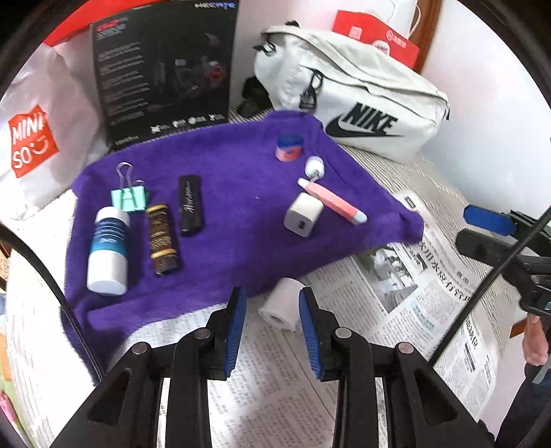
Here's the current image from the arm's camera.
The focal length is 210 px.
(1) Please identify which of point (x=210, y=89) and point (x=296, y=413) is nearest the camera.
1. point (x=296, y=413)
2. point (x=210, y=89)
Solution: 1
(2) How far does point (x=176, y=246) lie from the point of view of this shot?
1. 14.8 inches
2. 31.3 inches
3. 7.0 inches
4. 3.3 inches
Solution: 3
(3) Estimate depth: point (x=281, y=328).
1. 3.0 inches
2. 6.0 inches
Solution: 2
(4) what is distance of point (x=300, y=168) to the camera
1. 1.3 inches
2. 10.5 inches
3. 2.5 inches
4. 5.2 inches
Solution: 2
